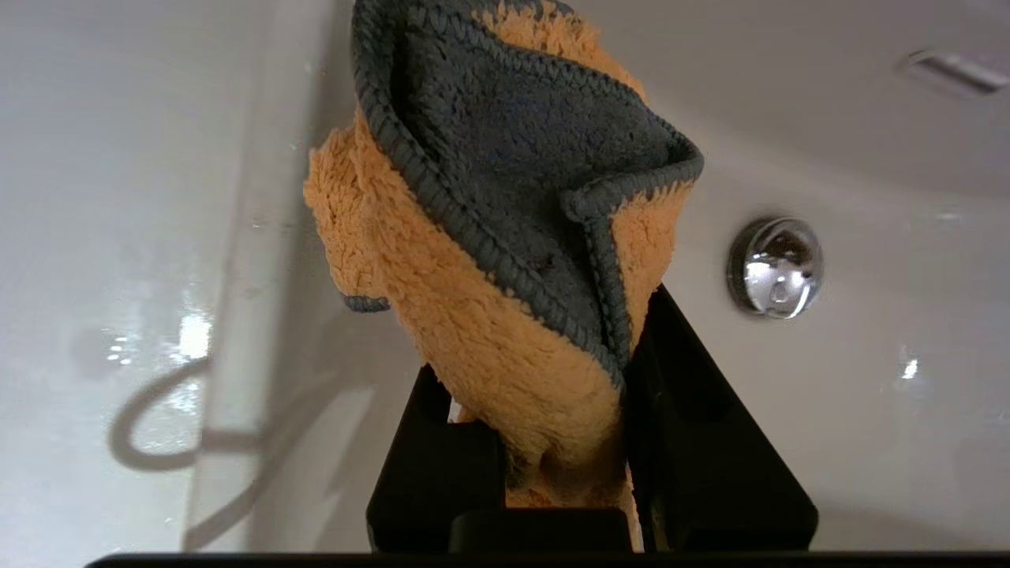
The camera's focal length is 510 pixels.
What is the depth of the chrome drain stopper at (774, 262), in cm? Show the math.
Physical span ≈ 6.5 cm
Opposite edges: (774, 215), (774, 318)
Apparent span = 318 - 215 = 103 px
Distance = focal length × physical span / apparent span = 510 × 6.5 / 103 = 32.2 cm
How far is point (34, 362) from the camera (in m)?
0.182
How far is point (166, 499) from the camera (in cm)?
19.7
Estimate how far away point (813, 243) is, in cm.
32.5
